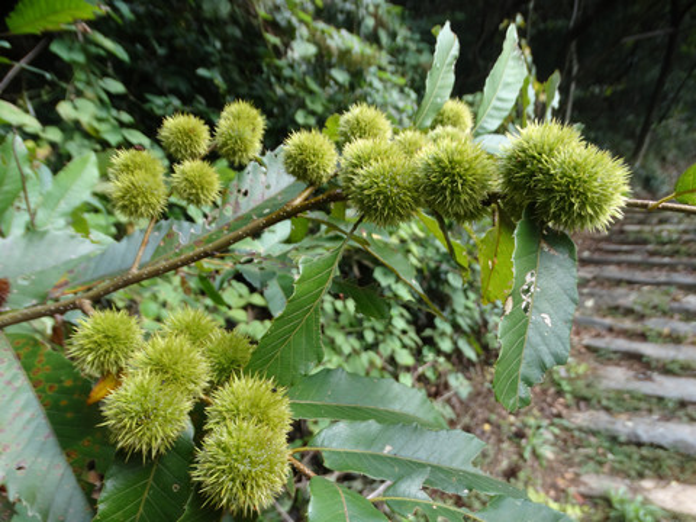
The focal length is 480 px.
Edge to edge, how wide is the leaf stem located at (x=142, y=245) in centimetres? Answer in a sentence.
Side to side, the width of the leaf stem located at (x=142, y=245) is about 0.3 cm.
Find the distance between the long narrow leaf located at (x=535, y=312) and the camera. (in centimetres) Answer in a sentence.
From where the picture was taken, the long narrow leaf located at (x=535, y=312) is about 22.5 cm away.
Could you estimate how far the leaf stem located at (x=142, y=245) is from the camera in centimetres? Answer in a sentence.
The depth of the leaf stem located at (x=142, y=245) is 30.1 cm.
Tell me the distance from the camera to the spiky chestnut husk located at (x=241, y=467). (in centimetres) Answer in a sentence.
In camera coordinates, the spiky chestnut husk located at (x=241, y=467) has a depth of 22.4 cm.
distance camera the serrated green leaf located at (x=409, y=456)
(in centimetres) Answer in a sentence.
The camera sees the serrated green leaf located at (x=409, y=456) at a depth of 27.6 cm.
More than 10 cm wide: is that true of the spiky chestnut husk located at (x=241, y=467)?
nope
